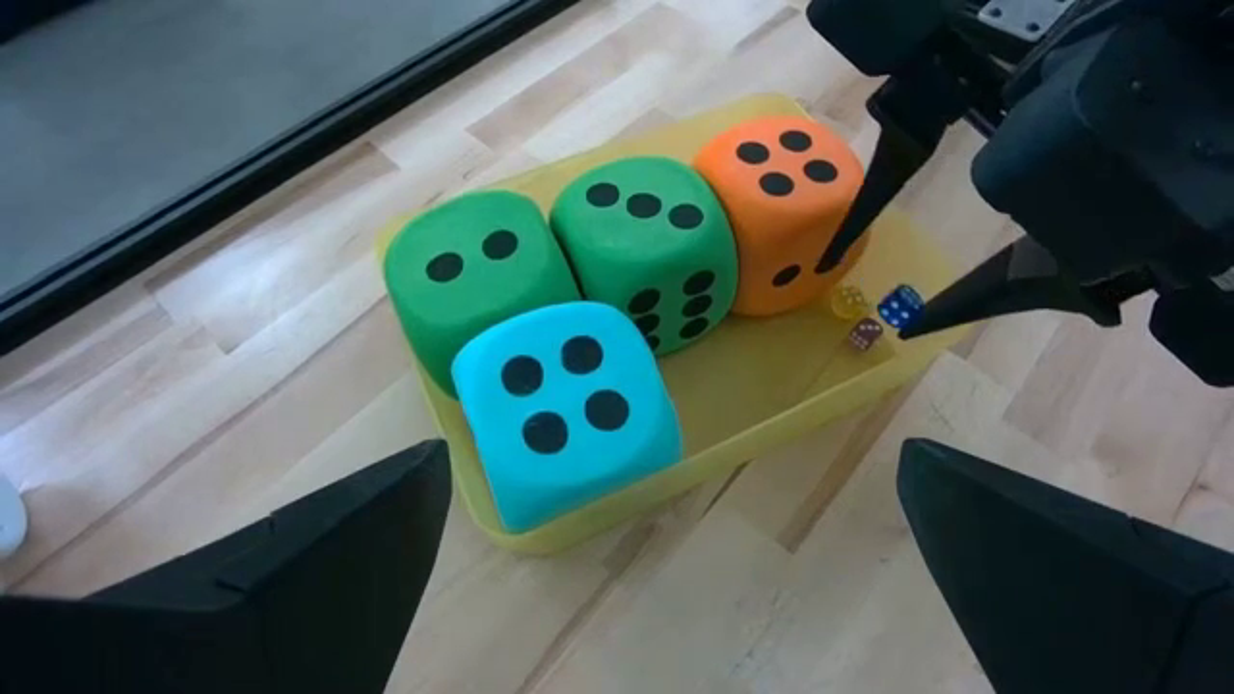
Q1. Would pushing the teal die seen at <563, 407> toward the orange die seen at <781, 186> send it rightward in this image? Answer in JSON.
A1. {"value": "yes"}

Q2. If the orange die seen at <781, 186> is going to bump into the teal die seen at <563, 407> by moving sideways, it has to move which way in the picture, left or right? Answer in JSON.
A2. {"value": "left"}

